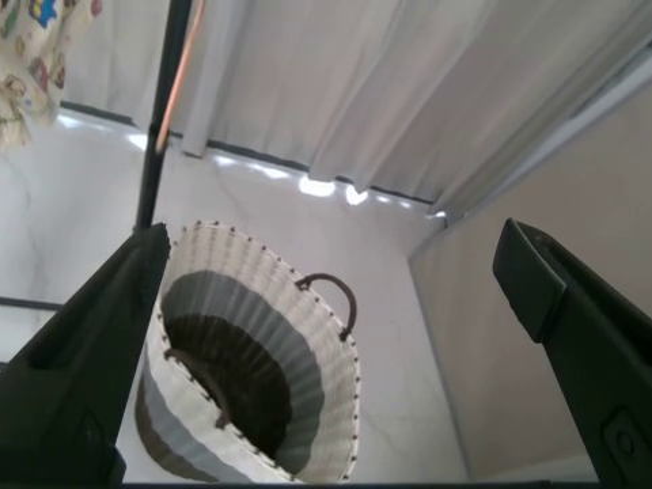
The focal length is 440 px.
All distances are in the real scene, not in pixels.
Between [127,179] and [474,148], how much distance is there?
1.274m

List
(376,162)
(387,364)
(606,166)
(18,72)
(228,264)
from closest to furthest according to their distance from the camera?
(18,72), (228,264), (606,166), (387,364), (376,162)

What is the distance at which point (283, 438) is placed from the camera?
960 mm

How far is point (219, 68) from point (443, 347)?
44.22 inches

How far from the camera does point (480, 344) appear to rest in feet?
4.504

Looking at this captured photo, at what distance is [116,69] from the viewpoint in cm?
134.4

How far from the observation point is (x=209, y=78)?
4.169 ft

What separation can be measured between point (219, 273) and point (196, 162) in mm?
678

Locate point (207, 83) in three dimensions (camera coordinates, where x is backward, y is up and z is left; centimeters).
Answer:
(-128.7, 48.0, 35.4)

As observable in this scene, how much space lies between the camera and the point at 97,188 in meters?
1.291

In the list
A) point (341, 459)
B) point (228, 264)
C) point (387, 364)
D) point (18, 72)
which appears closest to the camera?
point (18, 72)

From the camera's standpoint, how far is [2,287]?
3.354 feet

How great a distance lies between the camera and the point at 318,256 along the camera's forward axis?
1530 millimetres

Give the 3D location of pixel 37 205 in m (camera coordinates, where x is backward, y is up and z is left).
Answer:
(-1.177, 0.109, 0.809)

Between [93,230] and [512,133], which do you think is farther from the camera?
[512,133]

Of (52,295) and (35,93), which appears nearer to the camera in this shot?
(35,93)

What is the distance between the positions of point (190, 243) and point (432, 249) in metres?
1.003

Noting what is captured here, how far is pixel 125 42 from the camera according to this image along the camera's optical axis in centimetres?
129.0

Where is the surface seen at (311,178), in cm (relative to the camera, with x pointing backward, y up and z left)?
(-170.8, 25.6, 5.7)

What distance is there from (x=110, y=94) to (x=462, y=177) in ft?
4.404

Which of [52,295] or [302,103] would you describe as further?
[302,103]

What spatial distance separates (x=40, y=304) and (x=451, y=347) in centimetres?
120.5

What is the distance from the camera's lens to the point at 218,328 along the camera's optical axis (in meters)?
1.071
